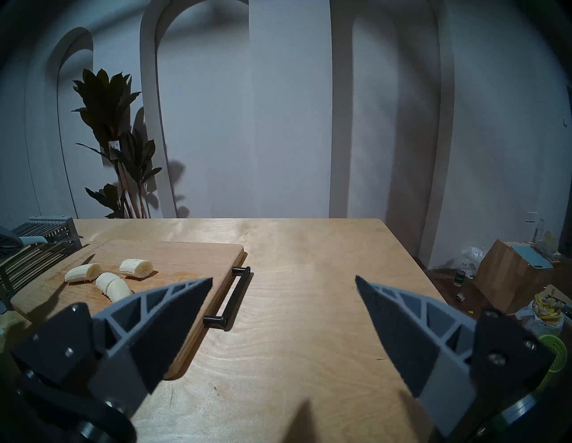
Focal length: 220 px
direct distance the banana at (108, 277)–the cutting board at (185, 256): 0.13 metres
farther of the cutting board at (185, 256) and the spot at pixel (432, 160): the spot at pixel (432, 160)
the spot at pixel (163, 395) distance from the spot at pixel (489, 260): 1.78 metres
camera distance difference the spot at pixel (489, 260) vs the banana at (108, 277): 0.93 metres
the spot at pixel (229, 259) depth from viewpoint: 0.36 metres
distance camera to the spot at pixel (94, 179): 1.81 metres
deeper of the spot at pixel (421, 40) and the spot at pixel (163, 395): the spot at pixel (421, 40)
